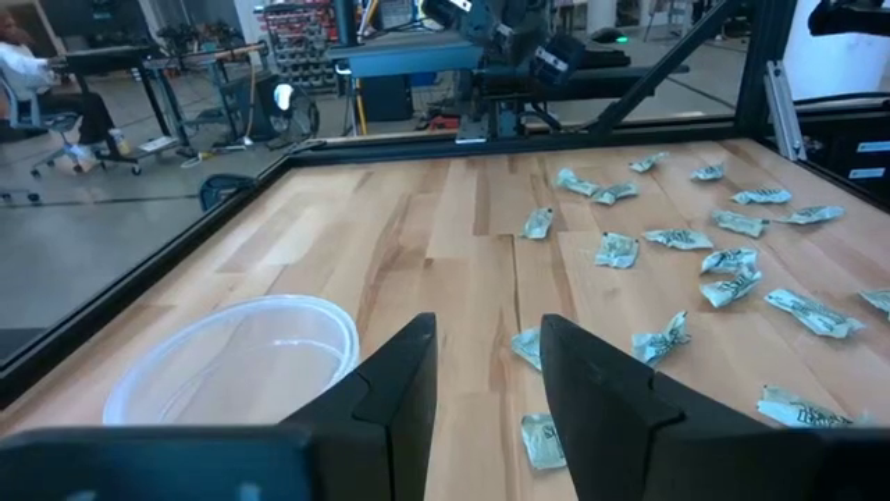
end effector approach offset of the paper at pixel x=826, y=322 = 12.8 cm
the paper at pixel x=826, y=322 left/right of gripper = Right
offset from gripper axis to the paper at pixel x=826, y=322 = 20.3 cm to the right; 6.6 cm down
